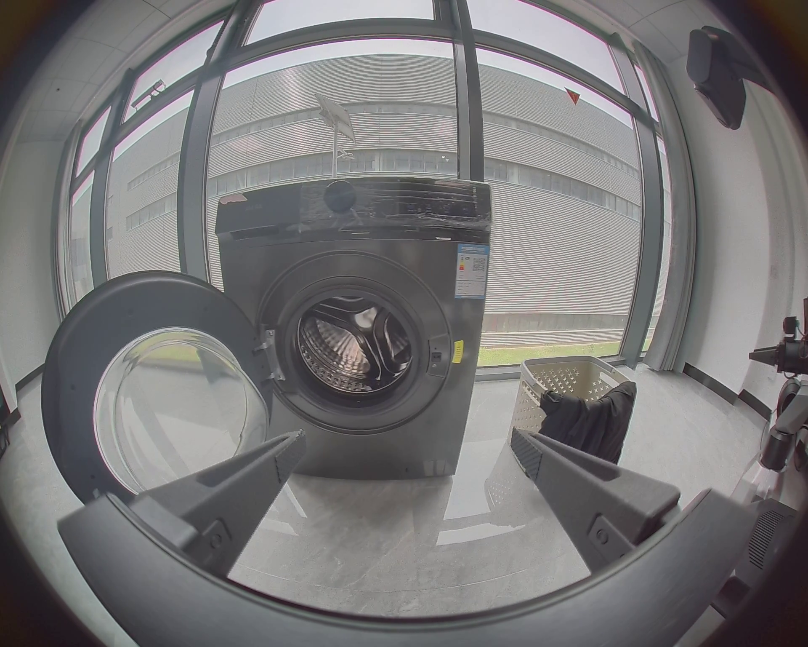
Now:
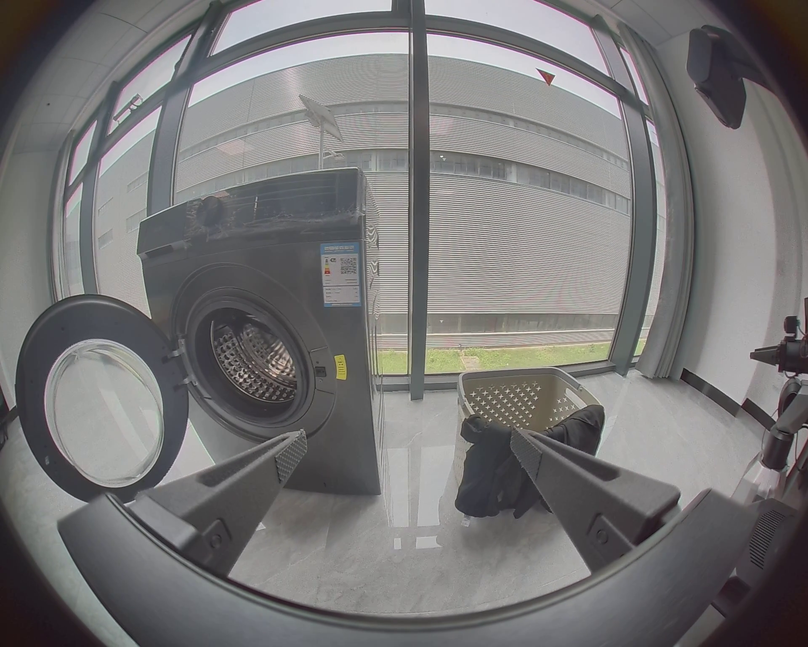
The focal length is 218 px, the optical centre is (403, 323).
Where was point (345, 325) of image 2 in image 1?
[467, 315]
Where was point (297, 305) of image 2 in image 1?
[428, 296]
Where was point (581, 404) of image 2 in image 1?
[614, 383]
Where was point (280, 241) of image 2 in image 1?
[421, 237]
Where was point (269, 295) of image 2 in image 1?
[401, 285]
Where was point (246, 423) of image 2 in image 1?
[333, 416]
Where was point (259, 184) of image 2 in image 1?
[398, 179]
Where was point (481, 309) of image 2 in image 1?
[515, 307]
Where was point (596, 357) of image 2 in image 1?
[605, 353]
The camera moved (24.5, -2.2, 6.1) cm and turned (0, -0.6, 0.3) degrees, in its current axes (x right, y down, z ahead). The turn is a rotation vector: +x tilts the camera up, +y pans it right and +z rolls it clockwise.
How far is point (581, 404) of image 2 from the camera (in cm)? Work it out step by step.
In image 1: (614, 383)
Lens distortion: too large to triangulate
Depth by eye ≈ 50.7 cm
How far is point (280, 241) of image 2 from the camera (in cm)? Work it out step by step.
In image 1: (421, 237)
Lens distortion: too large to triangulate
Depth by eye ≈ 32.8 cm
